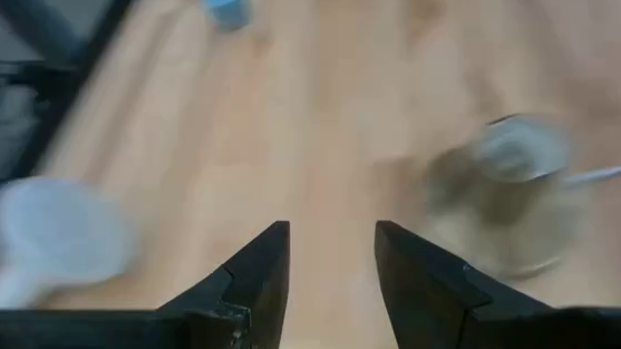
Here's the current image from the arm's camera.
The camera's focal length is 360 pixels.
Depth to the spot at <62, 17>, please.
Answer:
46.3 cm
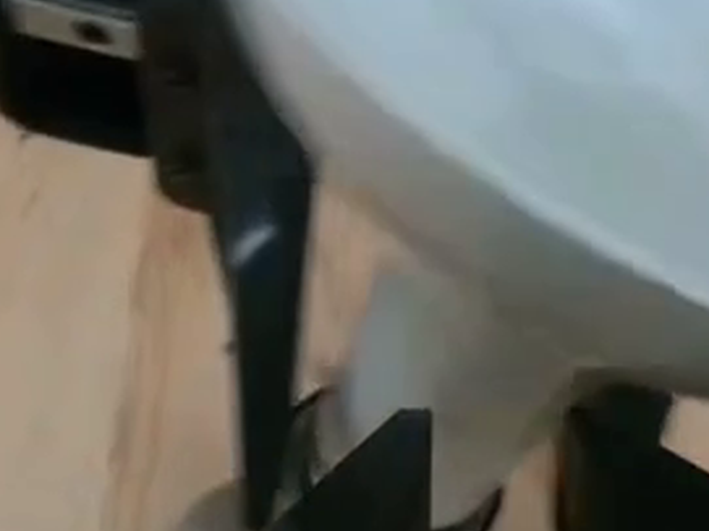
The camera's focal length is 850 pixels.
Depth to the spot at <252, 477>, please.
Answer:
12.2 cm
